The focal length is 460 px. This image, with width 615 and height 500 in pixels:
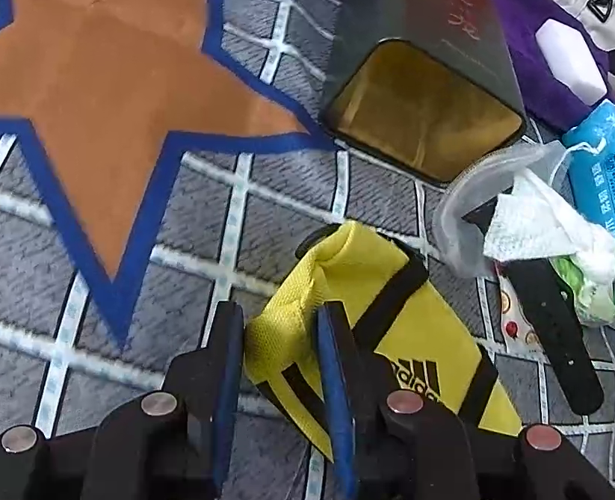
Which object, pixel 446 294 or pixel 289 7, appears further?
pixel 289 7

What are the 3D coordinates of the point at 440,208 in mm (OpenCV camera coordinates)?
(63, -18, 210)

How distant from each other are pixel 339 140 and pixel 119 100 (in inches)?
3.90

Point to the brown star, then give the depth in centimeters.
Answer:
(98, 75), 15.4 centimeters

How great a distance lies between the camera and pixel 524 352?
21.3 cm

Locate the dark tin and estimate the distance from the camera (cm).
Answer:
[426,69], 16.5 cm

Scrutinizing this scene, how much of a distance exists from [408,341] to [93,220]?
0.364 ft

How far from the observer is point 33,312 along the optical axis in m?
0.12

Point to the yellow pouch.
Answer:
(389, 344)

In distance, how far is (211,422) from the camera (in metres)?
0.08

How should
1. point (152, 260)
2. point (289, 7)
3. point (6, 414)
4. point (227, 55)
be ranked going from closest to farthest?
point (6, 414)
point (152, 260)
point (227, 55)
point (289, 7)

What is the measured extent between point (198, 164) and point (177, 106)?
0.03 metres

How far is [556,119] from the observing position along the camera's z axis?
31.2 cm

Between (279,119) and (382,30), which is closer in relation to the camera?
(382,30)

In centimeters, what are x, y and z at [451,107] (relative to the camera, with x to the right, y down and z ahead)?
(6.1, -5.8, 17.9)

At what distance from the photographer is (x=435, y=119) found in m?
0.19

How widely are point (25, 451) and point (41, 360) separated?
6.0cm

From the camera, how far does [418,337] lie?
15.3cm

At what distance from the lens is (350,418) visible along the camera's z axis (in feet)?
0.26

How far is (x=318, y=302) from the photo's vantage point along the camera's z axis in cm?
13.0
